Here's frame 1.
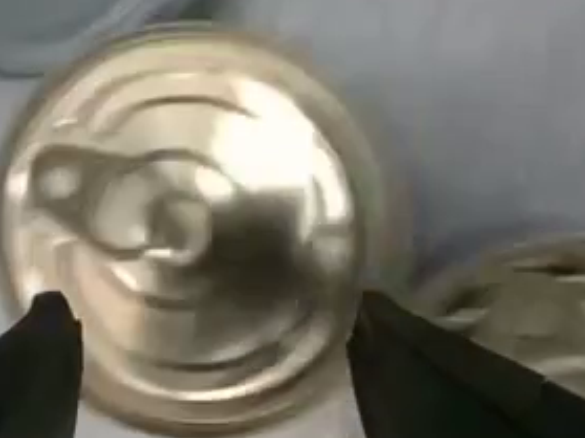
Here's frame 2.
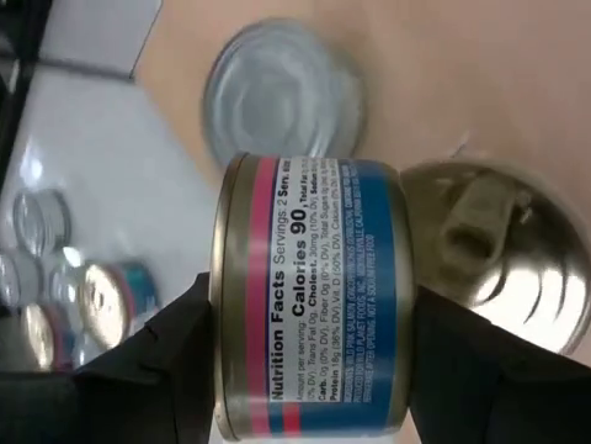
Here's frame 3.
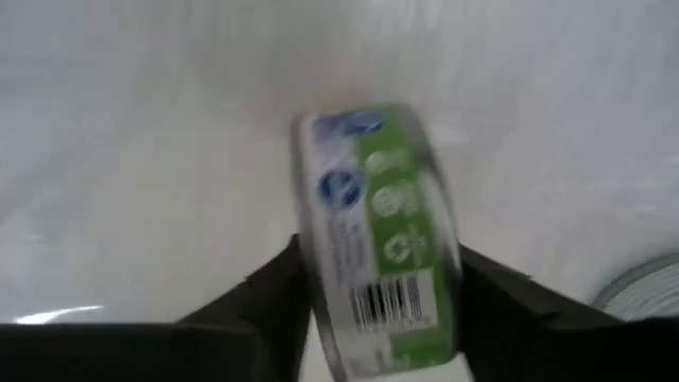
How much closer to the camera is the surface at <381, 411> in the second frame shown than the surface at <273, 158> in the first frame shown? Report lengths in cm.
3.9 centimeters.
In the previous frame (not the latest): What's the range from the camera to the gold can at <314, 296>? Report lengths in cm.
8.0 centimeters.
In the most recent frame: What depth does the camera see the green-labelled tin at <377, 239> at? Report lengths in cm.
7.6 centimeters.
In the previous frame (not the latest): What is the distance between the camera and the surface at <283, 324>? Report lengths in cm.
7.9 centimeters.
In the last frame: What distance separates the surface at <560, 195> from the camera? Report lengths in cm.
17.4 centimeters.
